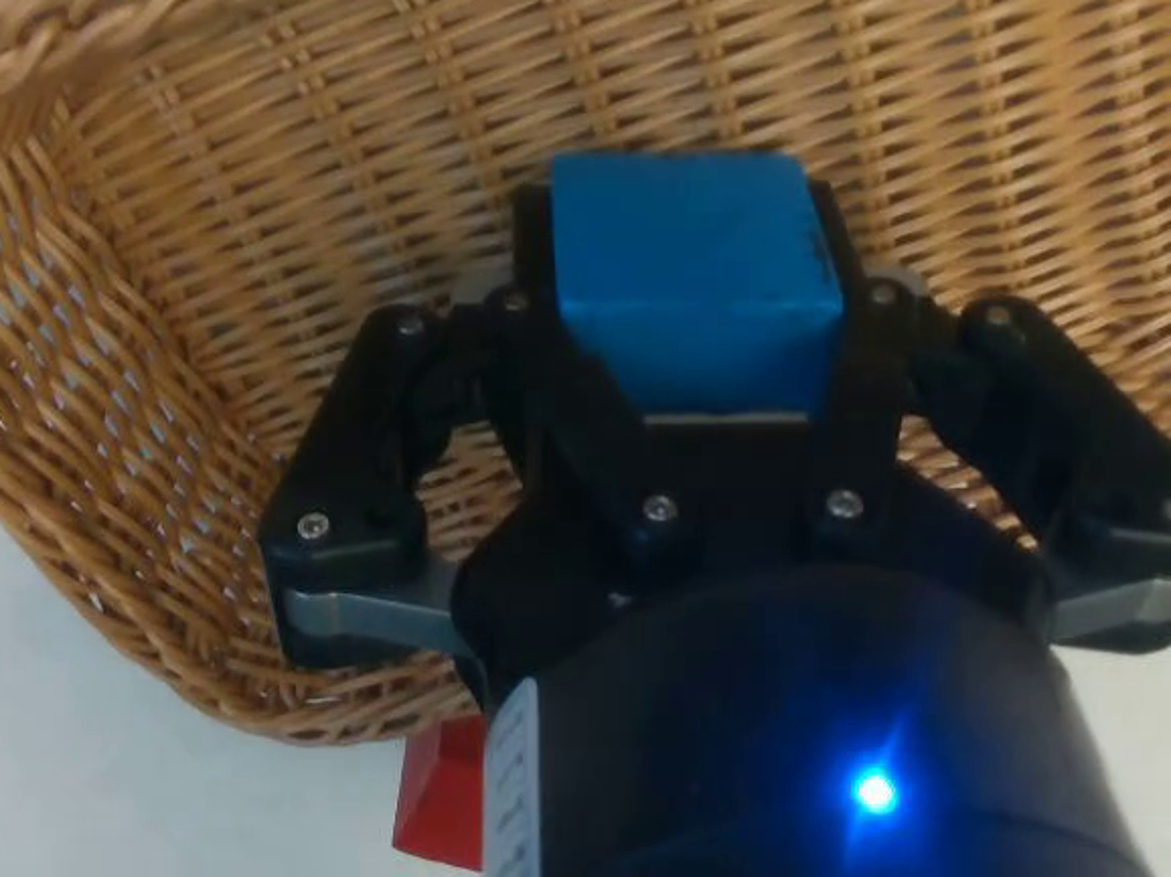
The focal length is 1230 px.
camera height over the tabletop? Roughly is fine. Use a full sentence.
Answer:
The camera is 0.25 meters above the tabletop.
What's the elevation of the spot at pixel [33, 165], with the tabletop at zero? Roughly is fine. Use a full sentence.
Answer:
Relative to the tabletop, the height of the spot at pixel [33, 165] is 0.02 meters.
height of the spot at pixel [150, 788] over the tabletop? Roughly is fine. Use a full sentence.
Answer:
Relative to the tabletop, the height of the spot at pixel [150, 788] is 0.00 meters.
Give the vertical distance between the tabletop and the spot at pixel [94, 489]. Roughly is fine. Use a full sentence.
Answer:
Measured up from the tabletop, the spot at pixel [94, 489] is at 0.05 meters.
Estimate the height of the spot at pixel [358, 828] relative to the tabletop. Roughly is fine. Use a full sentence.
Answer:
Relative to the tabletop, the height of the spot at pixel [358, 828] is 0.00 meters.
